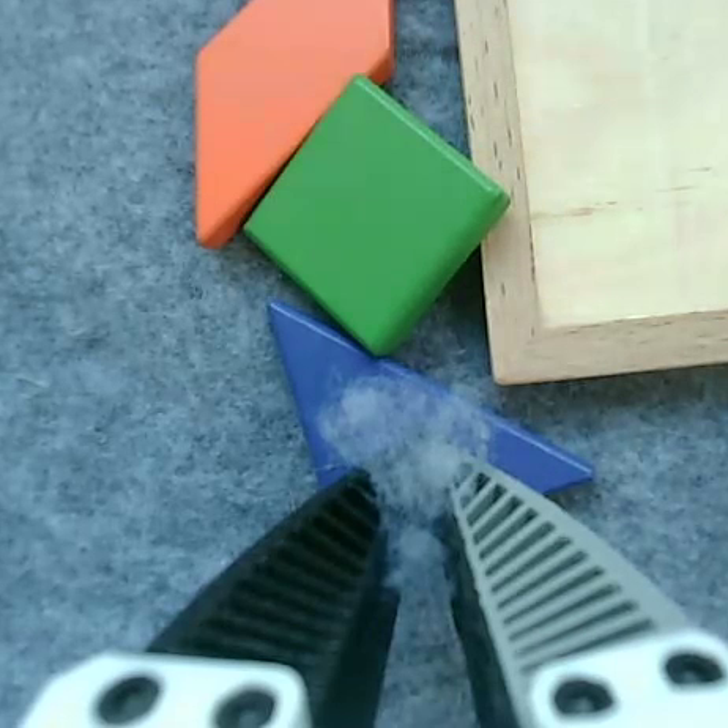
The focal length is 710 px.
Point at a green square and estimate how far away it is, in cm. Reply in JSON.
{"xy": [375, 210], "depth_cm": 11.9}
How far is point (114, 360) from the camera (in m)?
0.133
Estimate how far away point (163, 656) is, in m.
0.072
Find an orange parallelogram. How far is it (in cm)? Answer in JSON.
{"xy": [287, 92], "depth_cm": 12.6}
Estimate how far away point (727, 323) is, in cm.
12.2
